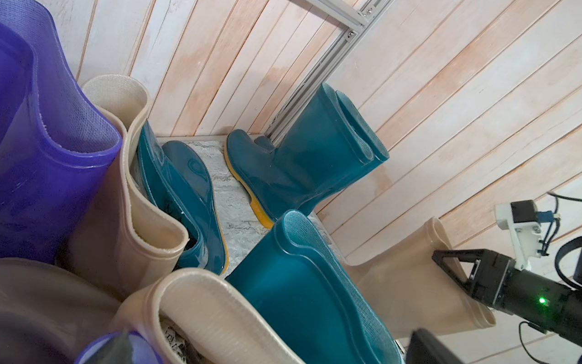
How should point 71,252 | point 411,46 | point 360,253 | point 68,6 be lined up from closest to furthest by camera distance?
1. point 71,252
2. point 68,6
3. point 411,46
4. point 360,253

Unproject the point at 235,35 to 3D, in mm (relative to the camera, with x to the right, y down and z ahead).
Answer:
(-105, -254, 553)

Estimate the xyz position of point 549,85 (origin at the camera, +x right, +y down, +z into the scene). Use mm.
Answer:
(474, -167, 592)

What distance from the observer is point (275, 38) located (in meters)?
0.625

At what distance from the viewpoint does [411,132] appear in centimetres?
73.4

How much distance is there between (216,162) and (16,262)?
16.49 inches

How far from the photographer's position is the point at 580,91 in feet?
1.876

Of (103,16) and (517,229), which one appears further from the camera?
(517,229)

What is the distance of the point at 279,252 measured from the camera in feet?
0.931

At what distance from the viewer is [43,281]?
0.911 ft

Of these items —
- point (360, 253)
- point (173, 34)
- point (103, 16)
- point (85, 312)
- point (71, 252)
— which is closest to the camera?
point (85, 312)

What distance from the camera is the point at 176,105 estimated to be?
0.589 m

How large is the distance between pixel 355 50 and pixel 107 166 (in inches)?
27.27

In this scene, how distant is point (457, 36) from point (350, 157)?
1.219 ft

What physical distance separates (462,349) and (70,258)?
79.9 cm

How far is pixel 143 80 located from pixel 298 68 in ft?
1.266

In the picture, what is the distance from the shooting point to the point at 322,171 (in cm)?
56.8

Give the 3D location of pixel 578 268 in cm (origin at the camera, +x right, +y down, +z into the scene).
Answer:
(32.8, 9.2, 37.8)

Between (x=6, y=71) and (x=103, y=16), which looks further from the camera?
(x=103, y=16)

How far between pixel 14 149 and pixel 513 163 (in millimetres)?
773

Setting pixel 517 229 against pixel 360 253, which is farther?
pixel 360 253

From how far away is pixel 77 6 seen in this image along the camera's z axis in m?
0.359

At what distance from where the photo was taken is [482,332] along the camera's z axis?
0.707 meters
